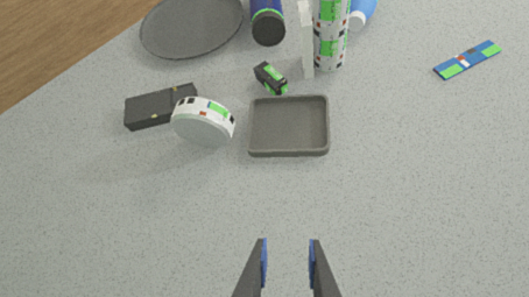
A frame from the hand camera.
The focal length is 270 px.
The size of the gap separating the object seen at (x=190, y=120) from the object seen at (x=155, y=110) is 27 mm.
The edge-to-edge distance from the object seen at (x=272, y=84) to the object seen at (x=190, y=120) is 86 mm.
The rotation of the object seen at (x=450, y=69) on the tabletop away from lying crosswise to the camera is 25°.
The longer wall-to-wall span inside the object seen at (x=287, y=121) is 117 mm.
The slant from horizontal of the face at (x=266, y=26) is 90°.
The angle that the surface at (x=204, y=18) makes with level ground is 0°.
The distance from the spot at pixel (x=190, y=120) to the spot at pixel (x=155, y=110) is 126 mm.
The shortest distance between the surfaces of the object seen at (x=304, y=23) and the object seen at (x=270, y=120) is 48 mm.
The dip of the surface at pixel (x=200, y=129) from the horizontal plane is 90°.
